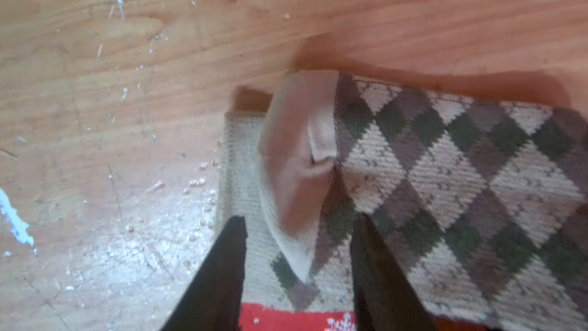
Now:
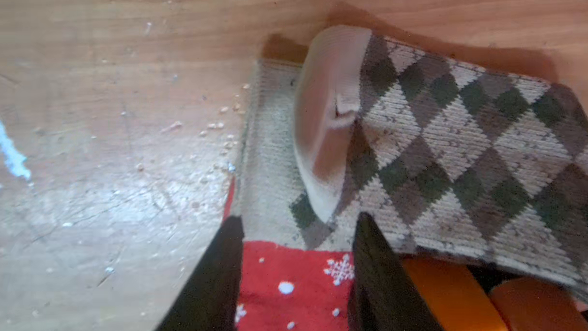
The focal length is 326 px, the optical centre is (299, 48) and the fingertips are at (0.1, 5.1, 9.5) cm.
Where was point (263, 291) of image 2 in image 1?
out of view
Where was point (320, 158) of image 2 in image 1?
[290, 213]
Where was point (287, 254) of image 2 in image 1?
[280, 315]
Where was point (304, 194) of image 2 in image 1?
[281, 252]
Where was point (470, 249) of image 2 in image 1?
[469, 311]
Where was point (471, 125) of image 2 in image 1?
[462, 163]
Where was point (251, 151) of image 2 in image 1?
[226, 208]
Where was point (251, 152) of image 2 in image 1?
[227, 209]
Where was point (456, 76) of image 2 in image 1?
[439, 111]
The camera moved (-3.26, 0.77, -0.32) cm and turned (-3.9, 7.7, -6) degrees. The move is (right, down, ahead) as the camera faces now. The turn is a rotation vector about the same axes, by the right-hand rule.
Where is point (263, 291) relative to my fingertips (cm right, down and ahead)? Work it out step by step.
In image 1: out of view, so can't triangulate
Depth ~ 15.3 cm
Right of the camera ~ -1.7 cm
Down from the camera ~ 10.7 cm
From the fingertips = (right, down, depth) - fingertips = (-1.7, 10.7, 15.3) - (0.1, 5.1, 9.5) = (-1.8, 5.6, 5.8) cm
Between the fingers? no
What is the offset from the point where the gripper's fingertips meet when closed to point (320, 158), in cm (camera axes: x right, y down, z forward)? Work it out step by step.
In image 1: (290, 213)
Lens distortion: small
With the camera's turn undone = (290, 213) rotated by (3.9, -7.7, 6) degrees = (231, 184)
Parallax in x = 231 - 320 = -89 px
Pixels from centre = 231 - 299 = -68 px
Depth = (focal length * move right - pixels from centre * move ahead) / parallax = (326 * (-3.26) - (-68) * (-0.32)) / (-89) = (-1062.76 - 21.76) / (-89) = -1084.52 / (-89) = 12.2 cm
Right of the camera ~ 0.8 cm
Down from the camera ~ 3.8 cm
From the fingertips = (right, down, depth) - fingertips = (0.8, 3.8, 12.2) - (0.1, 5.1, 9.5) = (0.7, -1.3, 2.7) cm
Between the fingers? no
